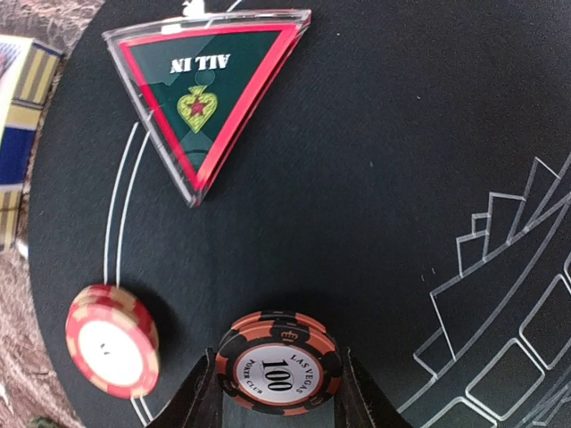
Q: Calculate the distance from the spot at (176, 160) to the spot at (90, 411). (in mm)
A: 134 millimeters
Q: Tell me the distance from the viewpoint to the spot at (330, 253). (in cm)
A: 9.6 centimeters
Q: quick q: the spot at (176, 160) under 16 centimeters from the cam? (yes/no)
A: yes
